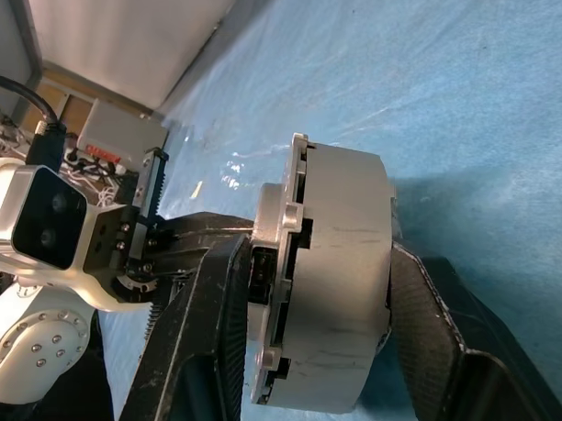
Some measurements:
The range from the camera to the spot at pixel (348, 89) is 21 centimeters.
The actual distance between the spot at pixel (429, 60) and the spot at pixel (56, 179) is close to 18 centimeters.
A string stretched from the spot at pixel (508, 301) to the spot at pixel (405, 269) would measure 4 centimeters.
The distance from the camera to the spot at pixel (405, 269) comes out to 8 centimeters.
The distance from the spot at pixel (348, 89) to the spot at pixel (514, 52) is 10 centimeters.
